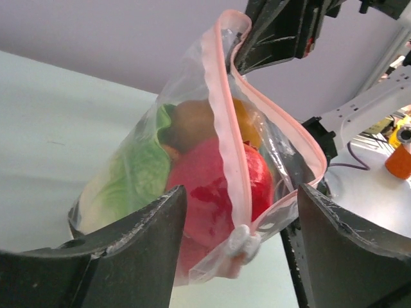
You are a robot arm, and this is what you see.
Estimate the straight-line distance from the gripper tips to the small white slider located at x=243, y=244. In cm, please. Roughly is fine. 3
